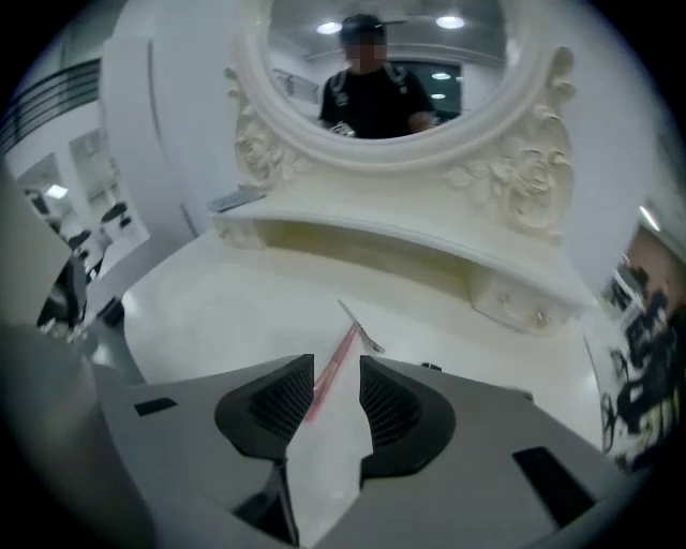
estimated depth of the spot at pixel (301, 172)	0.287 meters
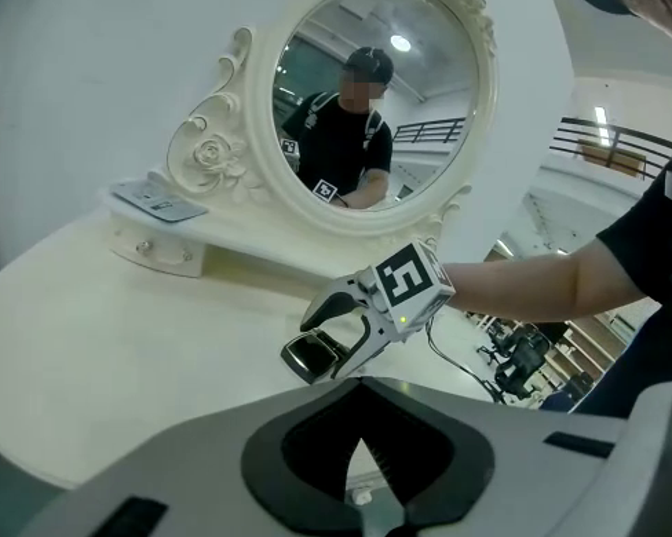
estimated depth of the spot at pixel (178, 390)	0.163 meters
